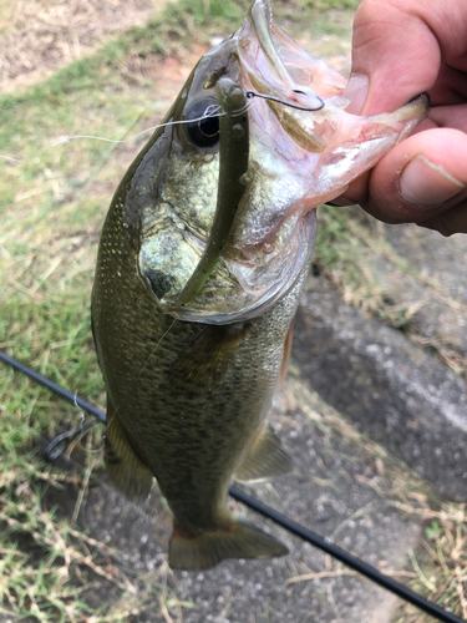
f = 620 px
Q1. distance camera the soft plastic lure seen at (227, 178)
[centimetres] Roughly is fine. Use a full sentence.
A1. The camera is separated from the soft plastic lure seen at (227, 178) by 18 centimetres.

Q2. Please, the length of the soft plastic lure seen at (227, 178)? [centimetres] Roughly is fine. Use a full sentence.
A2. The span of the soft plastic lure seen at (227, 178) along its longest direction is 6 centimetres.

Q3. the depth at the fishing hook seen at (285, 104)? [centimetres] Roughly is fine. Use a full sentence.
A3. The fishing hook seen at (285, 104) has a depth from the camera of 20 centimetres.

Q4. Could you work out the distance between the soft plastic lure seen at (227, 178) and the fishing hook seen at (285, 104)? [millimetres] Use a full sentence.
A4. Going straight from the soft plastic lure seen at (227, 178) to the fishing hook seen at (285, 104) covers 40 millimetres.

